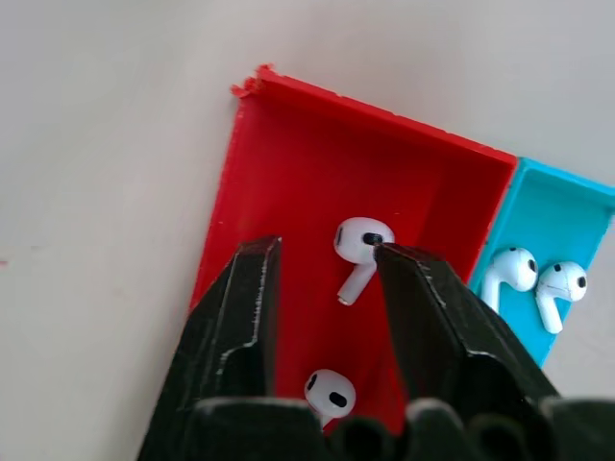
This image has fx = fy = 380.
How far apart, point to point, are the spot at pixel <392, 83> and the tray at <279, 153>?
0.043 m

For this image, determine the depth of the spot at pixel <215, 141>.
0.119 m

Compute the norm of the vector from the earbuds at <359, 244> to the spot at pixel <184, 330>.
0.070 m

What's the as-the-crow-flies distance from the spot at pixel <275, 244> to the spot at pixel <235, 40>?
0.065 m

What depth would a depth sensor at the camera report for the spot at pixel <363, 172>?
0.127 m

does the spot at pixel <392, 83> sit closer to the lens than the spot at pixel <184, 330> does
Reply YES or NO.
NO

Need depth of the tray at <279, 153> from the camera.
0.121 m

